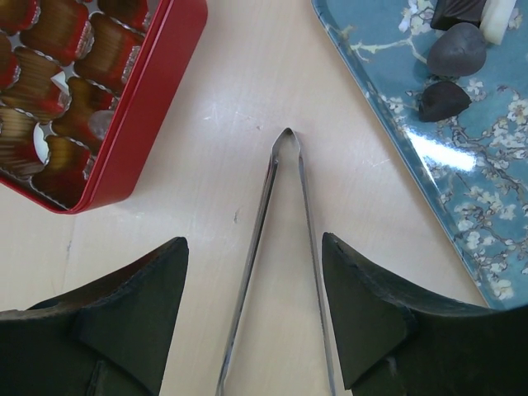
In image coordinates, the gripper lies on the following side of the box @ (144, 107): right.
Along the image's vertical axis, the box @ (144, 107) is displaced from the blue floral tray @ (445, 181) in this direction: up.
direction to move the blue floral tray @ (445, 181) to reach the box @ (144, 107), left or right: left
